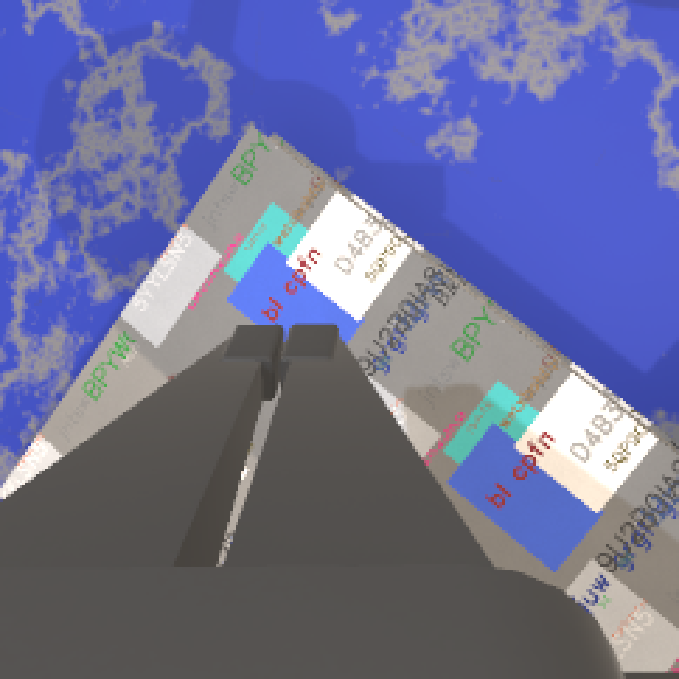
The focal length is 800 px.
Point [509, 382] sits 0.223 meters from the camera.
Measured point to point, point [613, 374] and point [270, 60] are 0.145 meters apart.
Point [481, 26] lies at a distance from point [380, 15] of about 0.032 meters.
A straight line from point [495, 206] to point [180, 54] would be 0.117 meters long.
The depth of point [613, 374] is 0.233 meters.
The estimated depth of point [495, 206] from the camera is 0.236 meters.
